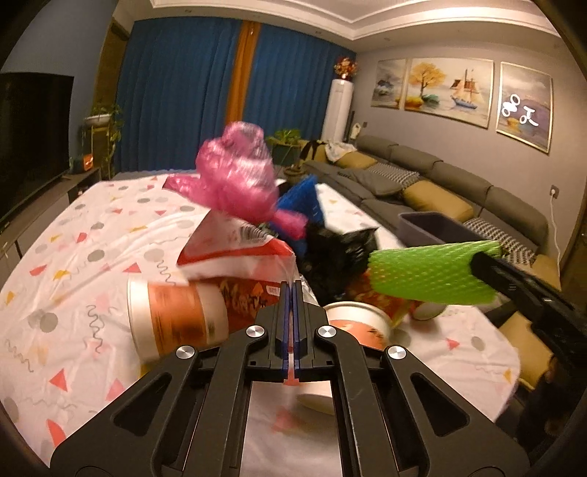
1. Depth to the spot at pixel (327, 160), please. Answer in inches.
About 108.8in
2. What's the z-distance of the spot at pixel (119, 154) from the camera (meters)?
About 2.349m
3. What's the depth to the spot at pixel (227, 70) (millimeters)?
About 2409mm
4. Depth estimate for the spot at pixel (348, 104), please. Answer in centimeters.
About 294.8cm
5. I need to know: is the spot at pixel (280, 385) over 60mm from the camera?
Yes
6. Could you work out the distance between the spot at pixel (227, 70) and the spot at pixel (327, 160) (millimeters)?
About 1929mm
